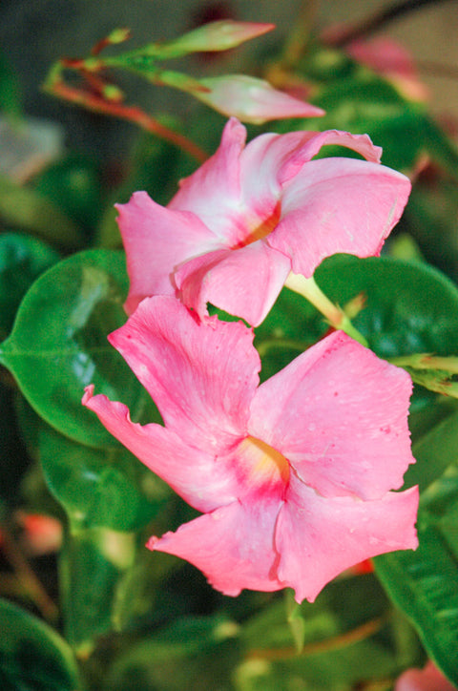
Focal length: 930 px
<question>Estimate the distance from the camera to the spot at (331, 550).</question>
<answer>0.193 m.</answer>
<question>Which is further into the scene, the flower center tube at pixel (264, 463) or the flower petal at pixel (338, 418)?</question>
<answer>The flower center tube.</answer>
<question>Depth reading at the green stem at pixel (323, 305)?</question>
<answer>0.209 m.</answer>
<question>How far is the glossy green leaf at pixel (100, 484) from me, looking through this camera?</question>
<answer>0.240 m.</answer>
<question>Depth estimate for the spot at (187, 487), please.</question>
<answer>0.201 m.</answer>
<question>Estimate how far from the lens the spot at (32, 321) is.</question>
<answer>0.223 m.</answer>
